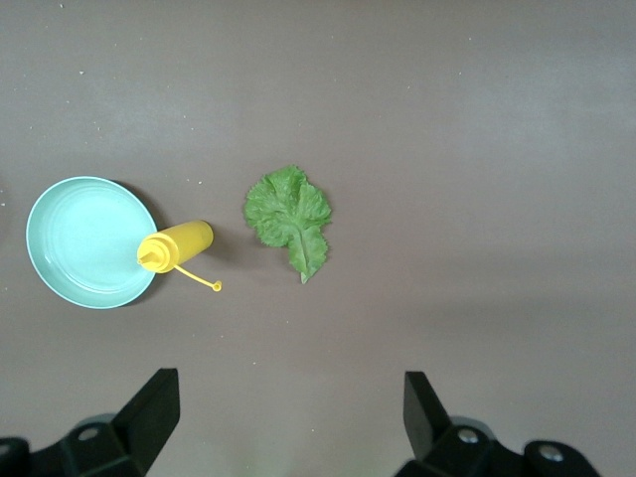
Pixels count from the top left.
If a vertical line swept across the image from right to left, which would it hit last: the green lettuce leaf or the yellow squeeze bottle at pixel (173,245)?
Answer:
The yellow squeeze bottle
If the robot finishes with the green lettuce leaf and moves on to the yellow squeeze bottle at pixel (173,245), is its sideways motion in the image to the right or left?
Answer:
Left
